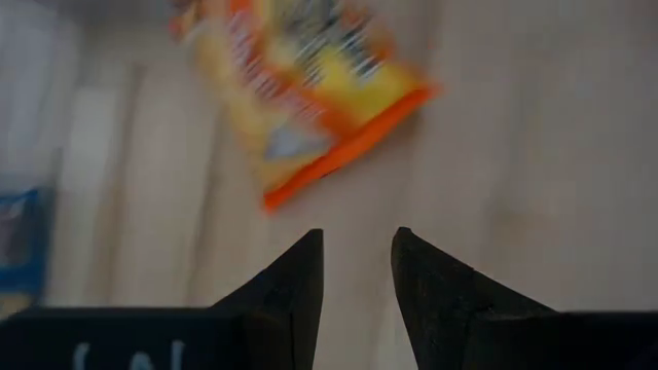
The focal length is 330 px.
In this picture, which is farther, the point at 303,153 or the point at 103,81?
the point at 103,81

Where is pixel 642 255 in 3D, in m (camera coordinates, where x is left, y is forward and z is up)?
(-0.171, 0.182, -0.037)

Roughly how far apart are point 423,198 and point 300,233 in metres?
0.083

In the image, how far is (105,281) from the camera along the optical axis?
25.4cm

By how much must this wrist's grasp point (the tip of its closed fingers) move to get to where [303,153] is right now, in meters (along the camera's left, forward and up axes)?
(0.026, 0.086, 0.039)

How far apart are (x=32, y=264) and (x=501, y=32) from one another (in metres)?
0.385

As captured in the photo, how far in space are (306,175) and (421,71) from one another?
9.8 cm

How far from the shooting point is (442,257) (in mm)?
82

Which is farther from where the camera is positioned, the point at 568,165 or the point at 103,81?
the point at 103,81

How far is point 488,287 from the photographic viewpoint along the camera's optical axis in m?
0.066

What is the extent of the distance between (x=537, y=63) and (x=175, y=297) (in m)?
0.285

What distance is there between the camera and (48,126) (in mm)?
273

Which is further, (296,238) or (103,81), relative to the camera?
(103,81)

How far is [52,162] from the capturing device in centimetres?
27.0

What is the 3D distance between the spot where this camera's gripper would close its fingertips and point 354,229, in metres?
0.107

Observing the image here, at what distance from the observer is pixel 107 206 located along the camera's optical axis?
0.256m

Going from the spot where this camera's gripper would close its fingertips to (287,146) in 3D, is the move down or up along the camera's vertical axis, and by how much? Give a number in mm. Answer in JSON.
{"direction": "up", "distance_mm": 43}

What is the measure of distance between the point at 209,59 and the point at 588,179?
226 millimetres

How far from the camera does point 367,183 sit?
215 mm

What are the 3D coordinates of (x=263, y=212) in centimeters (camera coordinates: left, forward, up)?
(4.6, 22.8, -1.7)

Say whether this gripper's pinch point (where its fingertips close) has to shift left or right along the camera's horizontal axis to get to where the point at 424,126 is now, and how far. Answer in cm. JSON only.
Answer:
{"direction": "right", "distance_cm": 4.8}

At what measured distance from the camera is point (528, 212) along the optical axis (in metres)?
0.194

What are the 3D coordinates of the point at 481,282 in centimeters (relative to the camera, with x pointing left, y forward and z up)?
(-3.1, 6.8, -1.9)

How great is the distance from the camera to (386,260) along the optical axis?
8.31 inches
